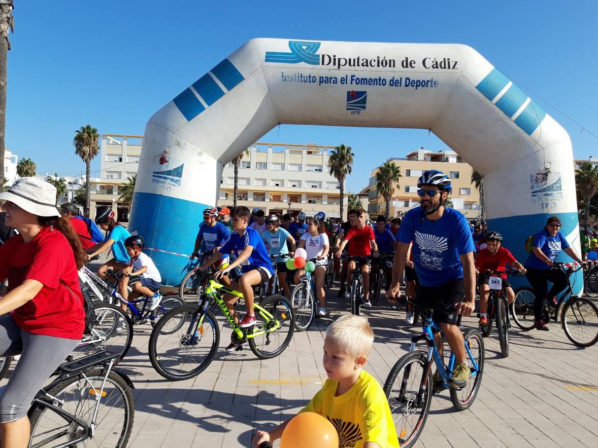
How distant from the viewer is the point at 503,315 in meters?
6.32

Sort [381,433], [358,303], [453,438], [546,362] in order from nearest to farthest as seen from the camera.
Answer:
1. [381,433]
2. [453,438]
3. [546,362]
4. [358,303]

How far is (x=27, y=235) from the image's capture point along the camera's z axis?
279 cm

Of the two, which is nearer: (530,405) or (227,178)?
(530,405)

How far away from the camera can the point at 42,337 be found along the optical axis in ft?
8.74

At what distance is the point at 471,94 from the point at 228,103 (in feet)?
17.2

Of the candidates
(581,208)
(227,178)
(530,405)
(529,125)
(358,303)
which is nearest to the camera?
(530,405)

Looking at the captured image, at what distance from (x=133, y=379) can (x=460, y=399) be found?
334cm

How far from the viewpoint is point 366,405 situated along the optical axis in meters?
2.09

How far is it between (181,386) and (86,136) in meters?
46.0

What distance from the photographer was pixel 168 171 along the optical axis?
10.3 meters

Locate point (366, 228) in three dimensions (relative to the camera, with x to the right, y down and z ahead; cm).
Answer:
(136, 9, 931)

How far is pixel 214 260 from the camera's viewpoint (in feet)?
19.0

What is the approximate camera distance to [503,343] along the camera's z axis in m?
6.27

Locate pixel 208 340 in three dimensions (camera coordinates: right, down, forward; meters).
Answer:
(-1.00, 1.29, 5.12)

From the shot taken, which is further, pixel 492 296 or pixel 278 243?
pixel 278 243

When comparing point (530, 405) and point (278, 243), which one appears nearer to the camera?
point (530, 405)

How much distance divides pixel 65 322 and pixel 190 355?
257cm

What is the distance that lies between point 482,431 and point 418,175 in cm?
6553

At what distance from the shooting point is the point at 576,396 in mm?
4932

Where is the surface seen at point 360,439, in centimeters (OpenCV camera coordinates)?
(28, 98, 211)

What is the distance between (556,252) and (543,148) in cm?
294

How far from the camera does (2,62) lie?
816cm
